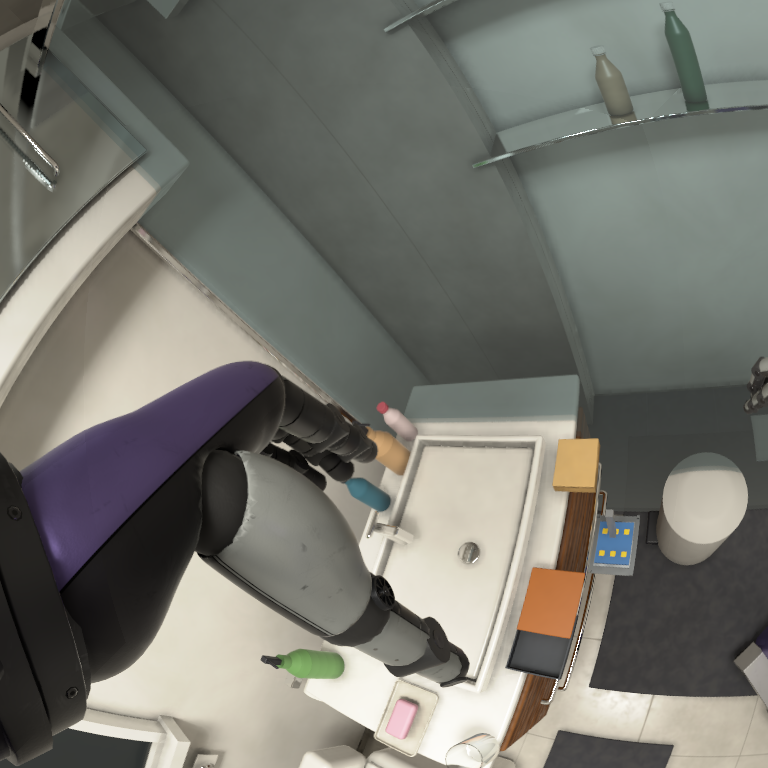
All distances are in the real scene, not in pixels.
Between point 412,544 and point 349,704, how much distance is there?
0.478 m

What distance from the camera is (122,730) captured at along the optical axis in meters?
0.516

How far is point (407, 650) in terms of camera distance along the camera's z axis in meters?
0.156

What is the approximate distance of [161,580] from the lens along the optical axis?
7.9 centimetres

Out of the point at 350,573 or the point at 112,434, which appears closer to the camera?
the point at 112,434

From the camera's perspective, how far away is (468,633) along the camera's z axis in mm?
702

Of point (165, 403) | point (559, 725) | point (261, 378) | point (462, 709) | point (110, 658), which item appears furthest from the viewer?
point (559, 725)

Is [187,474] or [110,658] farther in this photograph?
[187,474]

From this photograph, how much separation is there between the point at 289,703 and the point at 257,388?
1.442 meters

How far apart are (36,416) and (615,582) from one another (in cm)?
191.2

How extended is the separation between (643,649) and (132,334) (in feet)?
6.356

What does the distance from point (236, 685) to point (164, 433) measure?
4.158 ft

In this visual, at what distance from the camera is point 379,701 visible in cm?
71.0

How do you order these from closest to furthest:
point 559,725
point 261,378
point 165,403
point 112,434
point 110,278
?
point 112,434
point 165,403
point 261,378
point 110,278
point 559,725

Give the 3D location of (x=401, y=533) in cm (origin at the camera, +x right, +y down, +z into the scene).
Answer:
(4.0, 34.5, 83.6)

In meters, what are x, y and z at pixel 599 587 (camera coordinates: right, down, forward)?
(0.866, 0.818, 1.217)

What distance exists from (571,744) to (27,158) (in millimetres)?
2283

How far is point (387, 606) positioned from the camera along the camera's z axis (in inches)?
5.72

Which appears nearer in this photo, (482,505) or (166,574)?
(166,574)

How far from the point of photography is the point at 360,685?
761mm

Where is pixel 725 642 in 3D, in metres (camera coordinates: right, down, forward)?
(1.239, 0.938, 0.753)

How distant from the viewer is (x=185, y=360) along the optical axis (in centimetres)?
90.4

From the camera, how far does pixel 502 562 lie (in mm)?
765
